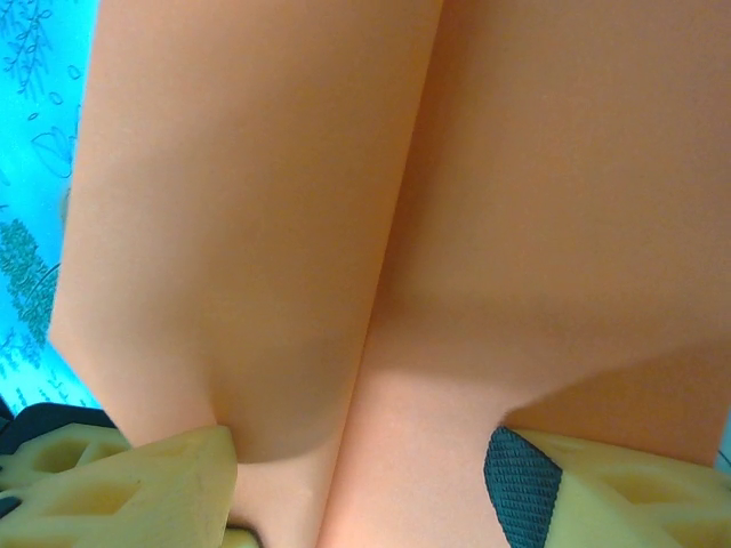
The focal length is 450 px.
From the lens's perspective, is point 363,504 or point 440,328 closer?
point 440,328

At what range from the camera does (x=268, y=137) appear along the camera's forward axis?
71mm

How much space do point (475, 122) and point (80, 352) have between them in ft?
0.284

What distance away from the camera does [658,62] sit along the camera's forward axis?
0.060 metres

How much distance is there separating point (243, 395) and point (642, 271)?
0.239ft

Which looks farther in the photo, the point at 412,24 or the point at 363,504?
the point at 363,504

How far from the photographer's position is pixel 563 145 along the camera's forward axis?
6.7 centimetres

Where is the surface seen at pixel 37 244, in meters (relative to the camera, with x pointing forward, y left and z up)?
(0.180, 0.136, 0.012)

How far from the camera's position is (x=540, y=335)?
0.246 ft

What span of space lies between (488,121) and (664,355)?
0.149ft

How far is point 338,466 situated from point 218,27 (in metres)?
0.090

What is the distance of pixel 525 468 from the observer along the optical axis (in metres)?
0.081

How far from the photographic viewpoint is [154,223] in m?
0.076

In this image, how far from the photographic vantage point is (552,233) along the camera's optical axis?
0.070m

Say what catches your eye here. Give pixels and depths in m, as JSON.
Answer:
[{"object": "creased paper", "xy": [286, 170], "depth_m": 0.072}]

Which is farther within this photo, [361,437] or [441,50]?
[361,437]

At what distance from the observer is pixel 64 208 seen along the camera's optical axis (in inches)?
6.35

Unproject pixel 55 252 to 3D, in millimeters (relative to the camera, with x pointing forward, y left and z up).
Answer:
(173, 123, 8)
